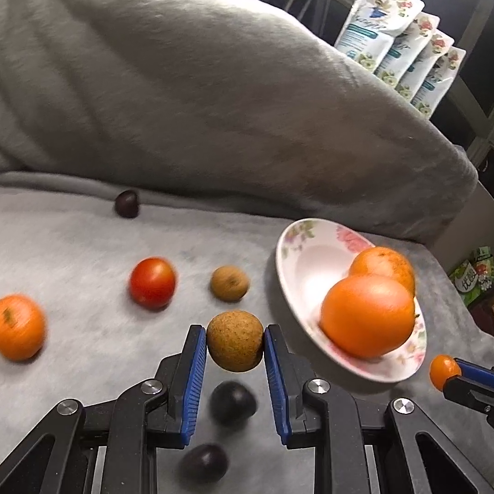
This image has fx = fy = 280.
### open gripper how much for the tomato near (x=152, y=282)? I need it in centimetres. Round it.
3cm.

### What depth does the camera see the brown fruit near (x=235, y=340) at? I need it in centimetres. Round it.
12cm.

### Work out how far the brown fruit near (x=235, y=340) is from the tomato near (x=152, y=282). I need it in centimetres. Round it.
8cm.

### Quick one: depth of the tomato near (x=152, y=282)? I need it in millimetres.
170mm.

